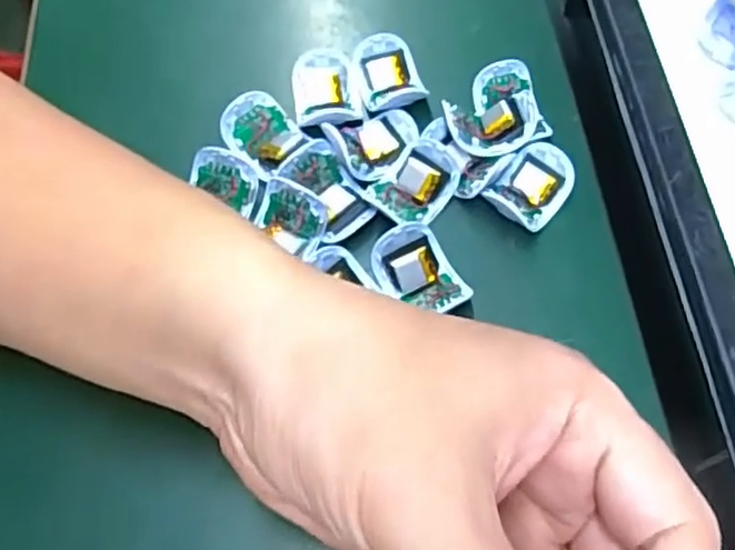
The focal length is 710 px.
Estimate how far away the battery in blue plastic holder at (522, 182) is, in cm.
32.3
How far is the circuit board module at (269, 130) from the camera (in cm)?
32.3
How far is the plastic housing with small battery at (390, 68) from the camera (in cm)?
34.8
